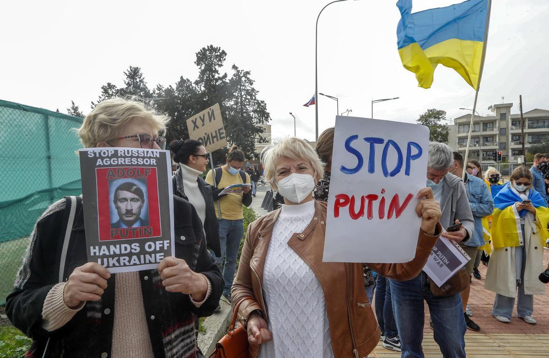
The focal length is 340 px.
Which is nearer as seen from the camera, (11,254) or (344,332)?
(344,332)

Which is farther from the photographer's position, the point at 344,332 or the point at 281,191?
the point at 281,191

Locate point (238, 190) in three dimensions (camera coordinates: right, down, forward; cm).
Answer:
(-53, 17, 490)

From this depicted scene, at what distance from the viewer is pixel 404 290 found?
257cm

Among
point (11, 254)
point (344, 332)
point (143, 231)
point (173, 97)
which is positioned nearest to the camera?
point (143, 231)

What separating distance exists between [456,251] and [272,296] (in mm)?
1425

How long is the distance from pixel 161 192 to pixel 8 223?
3810 mm

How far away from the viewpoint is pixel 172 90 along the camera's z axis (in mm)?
49938

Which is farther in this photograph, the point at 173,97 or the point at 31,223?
the point at 173,97

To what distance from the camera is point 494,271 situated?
178 inches

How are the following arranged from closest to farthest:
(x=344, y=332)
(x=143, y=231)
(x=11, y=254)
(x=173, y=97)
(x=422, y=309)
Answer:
(x=143, y=231) → (x=344, y=332) → (x=422, y=309) → (x=11, y=254) → (x=173, y=97)

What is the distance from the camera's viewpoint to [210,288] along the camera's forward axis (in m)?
1.43

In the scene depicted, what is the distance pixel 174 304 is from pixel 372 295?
228cm

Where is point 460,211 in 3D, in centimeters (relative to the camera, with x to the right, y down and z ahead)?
(155, 27, 281)

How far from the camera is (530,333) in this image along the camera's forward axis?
13.1 ft

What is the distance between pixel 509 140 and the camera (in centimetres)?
7606

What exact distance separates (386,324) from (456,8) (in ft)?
10.9

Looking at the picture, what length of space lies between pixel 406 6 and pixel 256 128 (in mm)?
46368

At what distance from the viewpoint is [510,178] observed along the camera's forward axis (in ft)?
16.3

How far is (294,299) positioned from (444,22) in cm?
297

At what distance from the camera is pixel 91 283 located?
109cm

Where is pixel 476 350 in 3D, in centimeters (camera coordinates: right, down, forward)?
(212, 179, 352)

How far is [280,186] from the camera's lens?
194 cm
